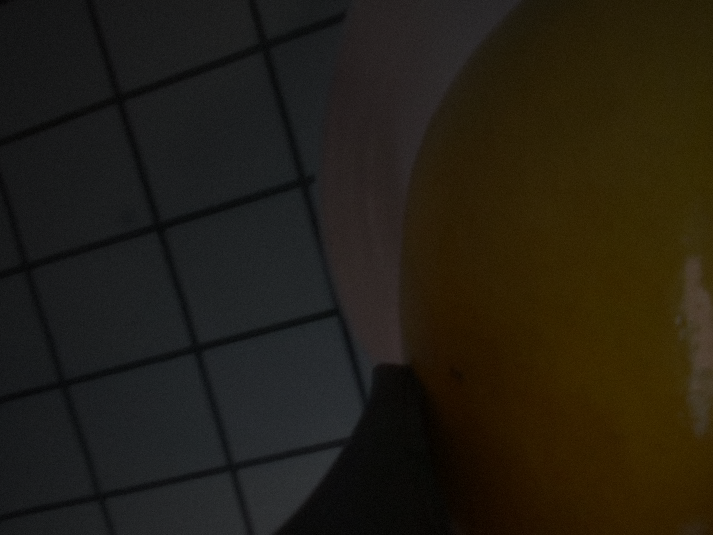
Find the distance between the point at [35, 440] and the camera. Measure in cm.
22.5 cm
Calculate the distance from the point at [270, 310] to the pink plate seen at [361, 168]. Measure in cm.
5.2 cm
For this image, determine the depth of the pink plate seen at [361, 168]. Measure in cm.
18.0 cm
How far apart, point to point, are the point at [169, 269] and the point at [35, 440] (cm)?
7.7 cm
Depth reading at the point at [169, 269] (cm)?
20.6 cm
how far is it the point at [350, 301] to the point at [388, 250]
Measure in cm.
1.9 cm
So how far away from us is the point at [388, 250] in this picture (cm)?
18.5 cm
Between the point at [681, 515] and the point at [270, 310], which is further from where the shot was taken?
the point at [270, 310]
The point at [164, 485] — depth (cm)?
21.7 cm
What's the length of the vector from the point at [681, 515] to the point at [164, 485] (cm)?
17.7 cm
